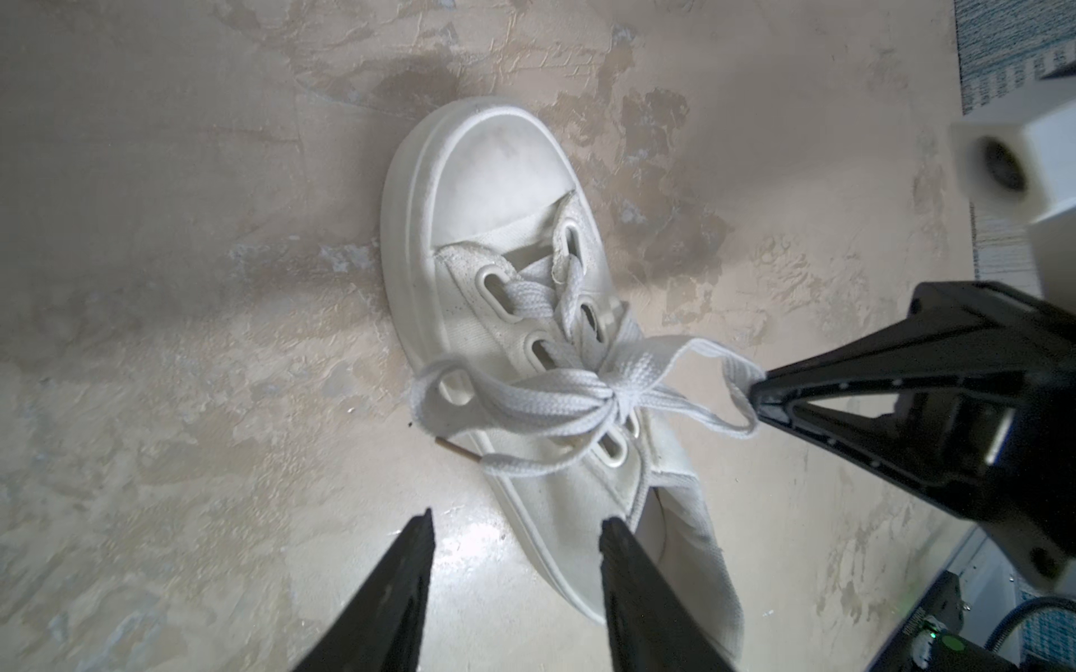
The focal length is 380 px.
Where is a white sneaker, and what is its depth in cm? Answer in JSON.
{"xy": [539, 386], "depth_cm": 11.9}
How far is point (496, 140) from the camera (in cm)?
14.3
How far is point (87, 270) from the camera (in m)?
0.135
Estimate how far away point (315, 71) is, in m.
0.163
